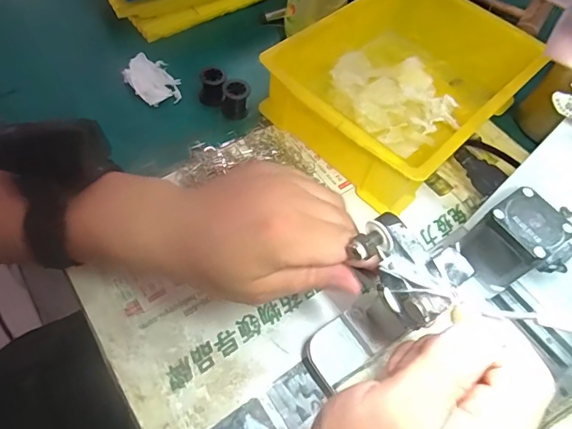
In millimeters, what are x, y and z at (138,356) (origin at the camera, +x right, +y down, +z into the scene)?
(-105, 100, 332)

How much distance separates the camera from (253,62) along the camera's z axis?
21.93 inches

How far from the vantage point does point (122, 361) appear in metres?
0.33

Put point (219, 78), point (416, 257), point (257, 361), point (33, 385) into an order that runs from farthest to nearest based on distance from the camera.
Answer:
point (33, 385), point (219, 78), point (257, 361), point (416, 257)

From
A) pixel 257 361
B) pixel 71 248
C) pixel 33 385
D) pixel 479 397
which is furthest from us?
pixel 33 385

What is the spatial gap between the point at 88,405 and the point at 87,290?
199 millimetres

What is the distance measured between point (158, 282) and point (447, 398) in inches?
8.89

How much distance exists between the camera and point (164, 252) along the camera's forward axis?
0.903ft

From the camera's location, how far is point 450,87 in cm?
51.2

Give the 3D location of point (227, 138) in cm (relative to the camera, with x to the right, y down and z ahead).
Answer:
(-5.7, -7.4, 43.7)

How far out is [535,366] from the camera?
0.717ft

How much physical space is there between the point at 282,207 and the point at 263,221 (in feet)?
0.04

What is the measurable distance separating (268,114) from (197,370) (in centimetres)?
24.4

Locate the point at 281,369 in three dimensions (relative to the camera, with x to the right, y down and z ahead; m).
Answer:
(-0.005, 0.110, 0.343)

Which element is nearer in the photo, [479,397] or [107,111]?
[479,397]

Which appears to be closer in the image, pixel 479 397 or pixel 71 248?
pixel 479 397

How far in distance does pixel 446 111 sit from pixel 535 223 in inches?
8.02

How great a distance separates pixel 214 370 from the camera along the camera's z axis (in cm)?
33.6

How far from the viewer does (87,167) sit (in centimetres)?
26.8

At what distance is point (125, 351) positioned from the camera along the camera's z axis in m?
0.33

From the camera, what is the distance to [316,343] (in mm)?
340

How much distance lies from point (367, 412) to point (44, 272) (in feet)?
3.29

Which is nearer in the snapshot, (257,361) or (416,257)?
(416,257)
